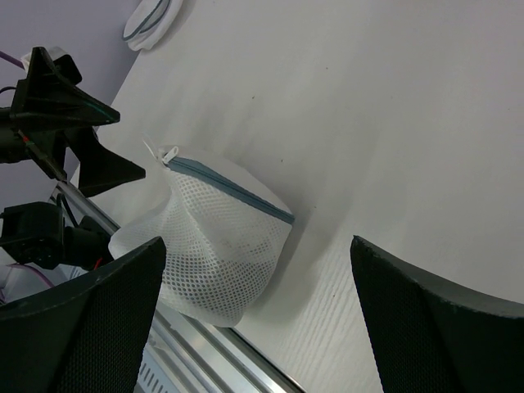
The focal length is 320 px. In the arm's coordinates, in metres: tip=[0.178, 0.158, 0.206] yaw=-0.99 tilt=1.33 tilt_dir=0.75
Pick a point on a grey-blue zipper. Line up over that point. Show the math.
Grey-blue zipper: pixel (188, 167)
Spot straight below the gripper: (373, 289)
Gap right in the image ≈ -0.103 m
Gap up in the image ≈ 0.094 m
Image right, in the arm's axes = (cos(yaw), sin(yaw)) = (cos(-0.99), sin(-0.99)) = (0.549, -0.836)
Image up, in the arm's axes = (-sin(yaw), cos(yaw)) = (0.836, 0.549)
Move = gap right × image right + gap up × image up = -0.103 × (0.549, -0.836) + 0.094 × (0.836, 0.549) = (0.022, 0.138) m
New position = tip + move = (0.178, 0.158) + (0.022, 0.138) = (0.200, 0.296) m
Length of the move = √(0.022² + 0.138²) = 0.140 m
Lined up before the move (within 0.02 m)? 0.140 ≥ 0.02, so no
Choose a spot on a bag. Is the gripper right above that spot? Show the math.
Bag: pixel (223, 225)
Spot straight below the gripper: (373, 289)
Gap right in the image ≈ -0.093 m
Gap up in the image ≈ 0.050 m
Image right, in the arm's axes = (cos(yaw), sin(yaw)) = (cos(-0.99), sin(-0.99)) = (0.549, -0.836)
Image up, in the arm's axes = (-sin(yaw), cos(yaw)) = (0.836, 0.549)
Move = gap right × image right + gap up × image up = -0.093 × (0.549, -0.836) + 0.050 × (0.836, 0.549) = (-0.009, 0.105) m
New position = tip + move = (0.178, 0.158) + (-0.009, 0.105) = (0.169, 0.263) m
Length of the move = √((-0.009)² + 0.105²) = 0.105 m
Lined up (within 0.02 m)? 0.105 ≥ 0.02, so no
